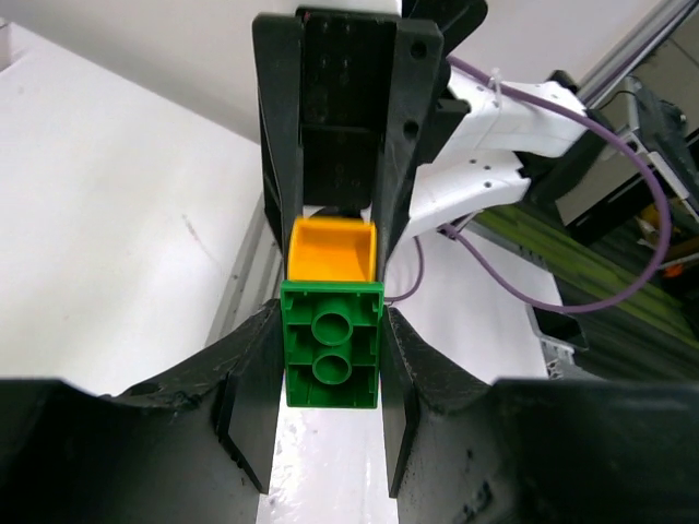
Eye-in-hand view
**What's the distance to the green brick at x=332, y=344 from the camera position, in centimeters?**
Roughly 13.8 centimeters.

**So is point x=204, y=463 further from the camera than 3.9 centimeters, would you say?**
Yes.

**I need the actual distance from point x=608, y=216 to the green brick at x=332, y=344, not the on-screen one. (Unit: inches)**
Roughly 145.2 inches.

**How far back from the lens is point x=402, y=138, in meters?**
Roughly 0.194 meters.

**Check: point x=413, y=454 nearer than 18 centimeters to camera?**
Yes.

